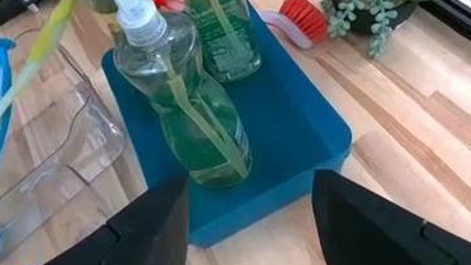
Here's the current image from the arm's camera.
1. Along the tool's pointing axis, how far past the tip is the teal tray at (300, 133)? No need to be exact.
0.31 meters
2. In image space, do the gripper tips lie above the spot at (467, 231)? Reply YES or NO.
YES
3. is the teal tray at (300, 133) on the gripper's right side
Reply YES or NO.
YES
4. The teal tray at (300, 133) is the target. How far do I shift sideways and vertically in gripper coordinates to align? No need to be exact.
right 0.08 meters, then down 0.12 meters
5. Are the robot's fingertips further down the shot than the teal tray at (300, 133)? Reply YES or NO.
YES
